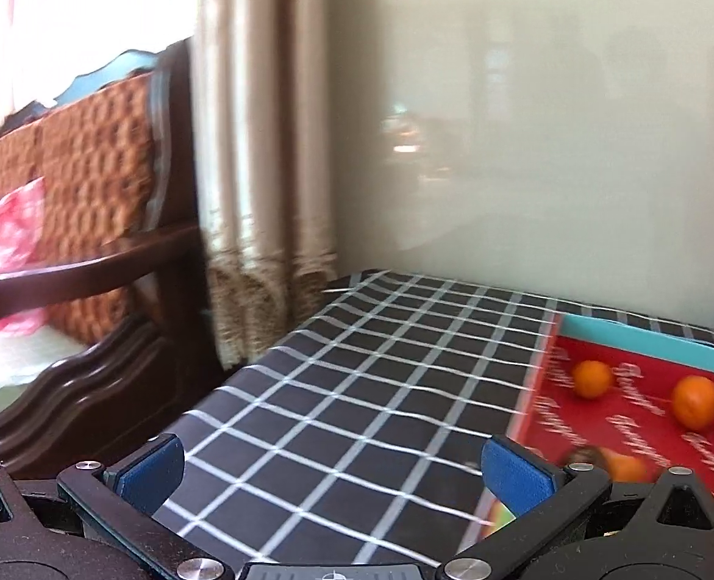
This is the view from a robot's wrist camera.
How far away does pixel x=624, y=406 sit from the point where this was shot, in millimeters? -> around 316 mm
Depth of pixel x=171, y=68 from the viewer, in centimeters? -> around 61.1 cm
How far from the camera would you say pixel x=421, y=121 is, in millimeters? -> around 603 mm
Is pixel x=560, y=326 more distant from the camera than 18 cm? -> yes
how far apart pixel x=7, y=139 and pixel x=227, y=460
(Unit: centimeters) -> around 123.8 cm
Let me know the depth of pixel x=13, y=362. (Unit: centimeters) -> around 54.3 cm
